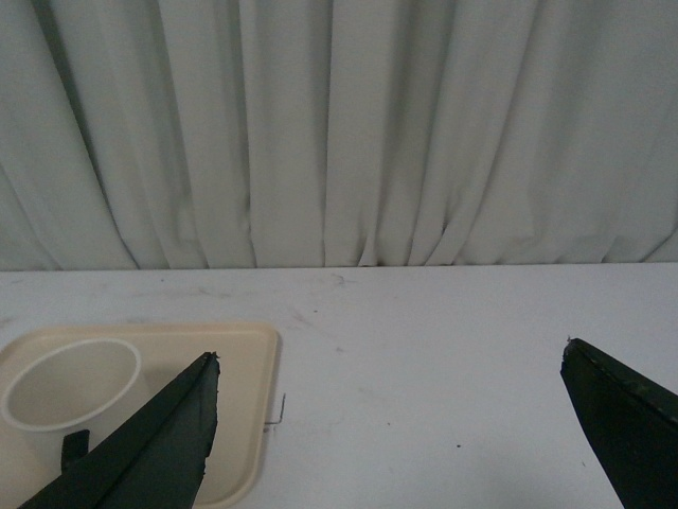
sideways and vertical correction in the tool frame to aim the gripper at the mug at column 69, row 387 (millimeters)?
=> The sideways and vertical offset from the gripper's axis to the mug at column 69, row 387 is 246 mm to the left and 211 mm down.
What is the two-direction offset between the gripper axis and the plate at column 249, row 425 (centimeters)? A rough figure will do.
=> Move 9 cm to the left and 26 cm down.
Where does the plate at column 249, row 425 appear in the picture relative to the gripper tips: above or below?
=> In the picture, the plate at column 249, row 425 is below the gripper tips.
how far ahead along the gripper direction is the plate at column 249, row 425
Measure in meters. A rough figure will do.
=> About 0.18 m, forward only.
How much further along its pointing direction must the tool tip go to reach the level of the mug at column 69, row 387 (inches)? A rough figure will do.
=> About 7 in along the axis.
